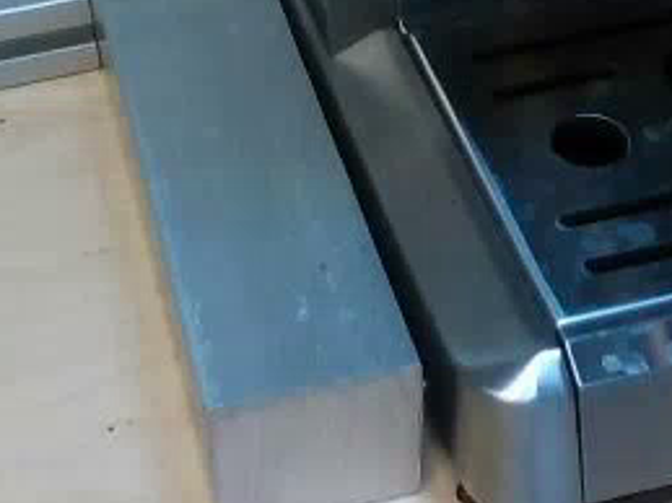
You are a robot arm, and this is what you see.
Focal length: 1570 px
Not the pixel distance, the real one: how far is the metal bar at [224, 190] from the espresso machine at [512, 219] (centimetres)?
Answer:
7.3 cm.
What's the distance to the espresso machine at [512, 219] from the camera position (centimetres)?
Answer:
37.8 cm.
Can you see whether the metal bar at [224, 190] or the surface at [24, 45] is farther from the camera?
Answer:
The surface at [24, 45].
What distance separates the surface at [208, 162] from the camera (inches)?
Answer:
15.9 in.
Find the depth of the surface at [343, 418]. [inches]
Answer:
14.2 in.
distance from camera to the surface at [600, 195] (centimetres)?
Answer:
38.2 cm.
